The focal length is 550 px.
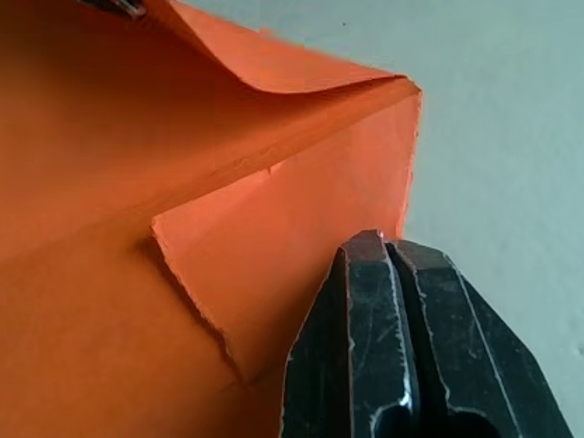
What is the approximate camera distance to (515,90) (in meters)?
0.139

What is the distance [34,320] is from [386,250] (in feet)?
0.203

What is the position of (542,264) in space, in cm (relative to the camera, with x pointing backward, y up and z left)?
(-10.9, -1.0, -5.2)

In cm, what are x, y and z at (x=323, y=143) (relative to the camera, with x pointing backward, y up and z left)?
(-11.7, 1.6, -0.7)

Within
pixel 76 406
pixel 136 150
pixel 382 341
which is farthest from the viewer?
pixel 136 150

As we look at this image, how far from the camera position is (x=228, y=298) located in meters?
0.099

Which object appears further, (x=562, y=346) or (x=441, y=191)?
(x=441, y=191)

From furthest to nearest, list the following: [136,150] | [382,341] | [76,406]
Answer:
[136,150] → [76,406] → [382,341]

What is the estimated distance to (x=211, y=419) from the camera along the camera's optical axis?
90 millimetres

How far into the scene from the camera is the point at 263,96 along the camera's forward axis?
12.3 centimetres

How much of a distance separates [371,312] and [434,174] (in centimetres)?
6.5

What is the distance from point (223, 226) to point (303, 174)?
0.019 metres

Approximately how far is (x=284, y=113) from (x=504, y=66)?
0.068 m

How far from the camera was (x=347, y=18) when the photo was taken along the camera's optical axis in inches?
6.40

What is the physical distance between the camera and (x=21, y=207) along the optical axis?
0.112 meters

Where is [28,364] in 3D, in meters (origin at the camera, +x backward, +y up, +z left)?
(-0.096, -0.024, 0.043)

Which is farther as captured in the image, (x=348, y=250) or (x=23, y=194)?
(x=23, y=194)

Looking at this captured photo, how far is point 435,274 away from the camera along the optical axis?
2.99 inches

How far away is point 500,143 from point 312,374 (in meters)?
0.088

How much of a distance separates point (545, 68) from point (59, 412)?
139 millimetres

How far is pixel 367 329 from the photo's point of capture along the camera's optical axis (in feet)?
0.221

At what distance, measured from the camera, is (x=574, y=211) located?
11.6 centimetres

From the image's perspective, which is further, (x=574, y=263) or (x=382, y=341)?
(x=574, y=263)
